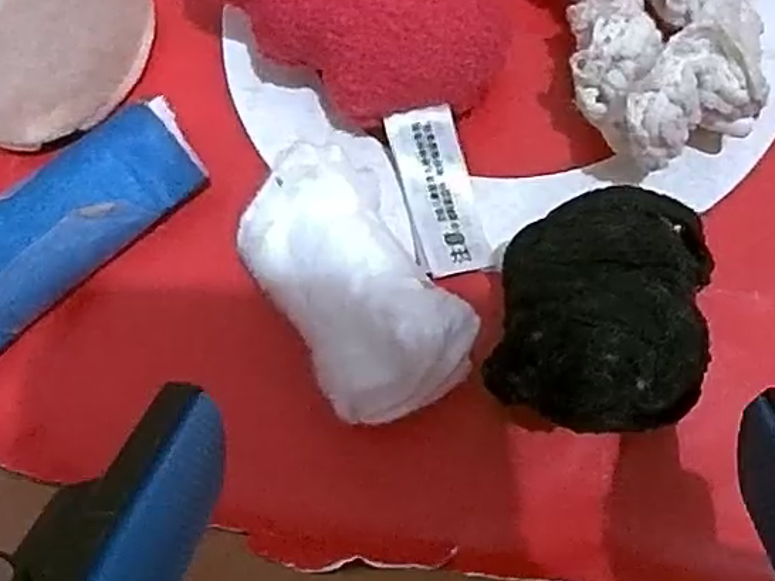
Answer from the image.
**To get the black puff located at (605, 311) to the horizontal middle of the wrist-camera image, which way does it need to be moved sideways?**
left

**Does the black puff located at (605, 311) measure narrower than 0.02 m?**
nope

